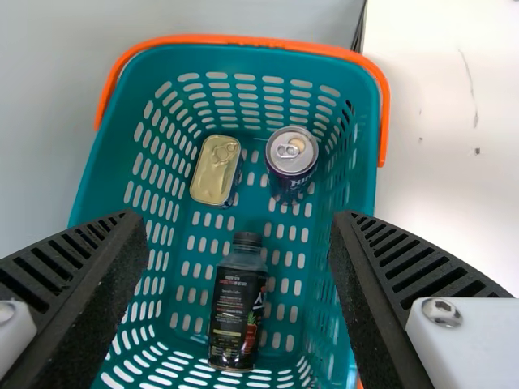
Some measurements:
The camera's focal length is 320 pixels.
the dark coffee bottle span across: 6.1 cm.
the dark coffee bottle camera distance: 37.4 cm.
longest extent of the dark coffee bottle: 16.2 cm.
